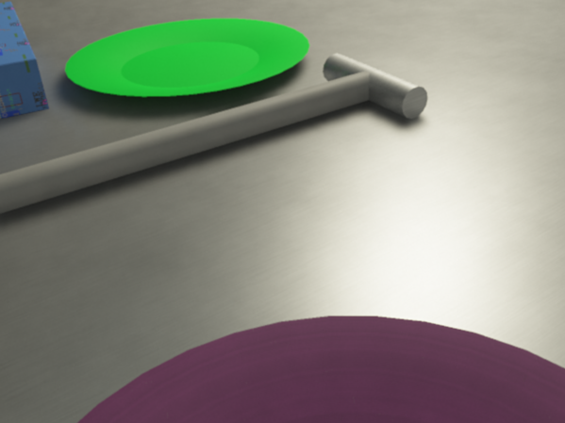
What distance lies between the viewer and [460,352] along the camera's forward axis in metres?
0.28

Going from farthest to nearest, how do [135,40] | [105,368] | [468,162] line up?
[135,40] → [468,162] → [105,368]

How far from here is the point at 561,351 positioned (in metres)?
0.30

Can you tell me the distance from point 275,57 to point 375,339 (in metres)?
0.42

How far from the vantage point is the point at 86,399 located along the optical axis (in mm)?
289

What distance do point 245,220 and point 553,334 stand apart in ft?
0.62

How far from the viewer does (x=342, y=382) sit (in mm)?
275

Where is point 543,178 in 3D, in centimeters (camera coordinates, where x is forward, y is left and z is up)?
(43.2, -17.3, 2.2)

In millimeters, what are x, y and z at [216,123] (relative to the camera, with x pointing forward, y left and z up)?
(486, 49, 65)

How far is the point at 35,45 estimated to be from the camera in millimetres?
771

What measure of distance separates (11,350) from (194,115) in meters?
0.29

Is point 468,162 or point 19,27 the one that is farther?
point 19,27

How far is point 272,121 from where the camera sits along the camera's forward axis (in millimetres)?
507

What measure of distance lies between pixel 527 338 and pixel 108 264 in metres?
0.23

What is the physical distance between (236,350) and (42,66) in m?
0.53

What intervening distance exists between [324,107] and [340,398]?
307mm

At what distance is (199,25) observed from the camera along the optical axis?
754 millimetres

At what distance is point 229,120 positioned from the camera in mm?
491

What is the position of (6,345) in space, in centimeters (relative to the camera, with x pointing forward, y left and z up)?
(32.3, 13.7, -6.6)

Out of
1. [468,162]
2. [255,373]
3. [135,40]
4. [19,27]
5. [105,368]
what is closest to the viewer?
[255,373]

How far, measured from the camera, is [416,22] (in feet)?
2.50

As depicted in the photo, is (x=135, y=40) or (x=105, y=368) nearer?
(x=105, y=368)
